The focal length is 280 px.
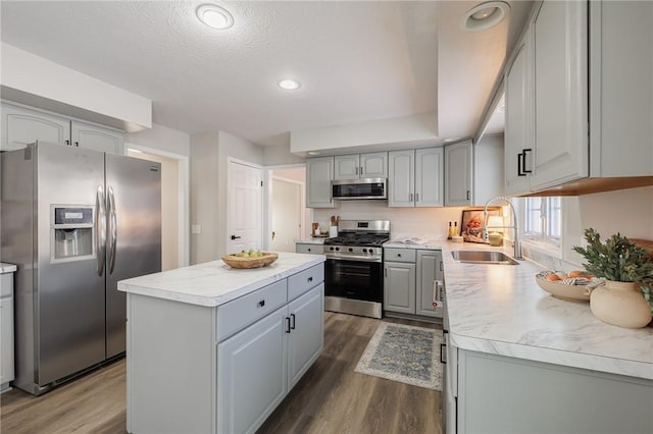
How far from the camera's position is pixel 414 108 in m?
2.99

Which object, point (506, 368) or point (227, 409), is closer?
point (506, 368)

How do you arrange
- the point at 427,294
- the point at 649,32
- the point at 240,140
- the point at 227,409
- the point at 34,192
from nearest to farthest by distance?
the point at 649,32
the point at 227,409
the point at 34,192
the point at 427,294
the point at 240,140

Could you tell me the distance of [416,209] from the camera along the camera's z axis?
392 centimetres

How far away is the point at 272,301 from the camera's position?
1.66m

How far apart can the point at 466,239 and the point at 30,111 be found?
4.39 metres

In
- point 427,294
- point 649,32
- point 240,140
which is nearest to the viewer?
point 649,32

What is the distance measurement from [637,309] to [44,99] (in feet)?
11.3

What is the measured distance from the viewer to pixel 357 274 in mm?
3502

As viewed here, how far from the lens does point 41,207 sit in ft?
6.41

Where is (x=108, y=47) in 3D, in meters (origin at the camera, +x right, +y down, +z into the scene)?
(-1.46, -1.14, 1.91)

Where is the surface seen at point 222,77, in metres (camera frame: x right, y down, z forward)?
(-0.85, -1.14, 2.32)

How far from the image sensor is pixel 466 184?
10.4 feet

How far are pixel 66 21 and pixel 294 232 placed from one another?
5.34m

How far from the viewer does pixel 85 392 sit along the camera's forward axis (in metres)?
1.99

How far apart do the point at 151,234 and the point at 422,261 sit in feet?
9.28

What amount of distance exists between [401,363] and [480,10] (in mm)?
2418

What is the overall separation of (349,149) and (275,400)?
2.86m

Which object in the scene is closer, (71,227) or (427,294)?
(71,227)

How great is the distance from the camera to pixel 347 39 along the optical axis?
1.81 meters

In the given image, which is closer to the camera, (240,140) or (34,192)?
(34,192)

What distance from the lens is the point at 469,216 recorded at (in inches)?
144

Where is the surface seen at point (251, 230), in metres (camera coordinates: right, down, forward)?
(-1.15, 0.21, 4.37)
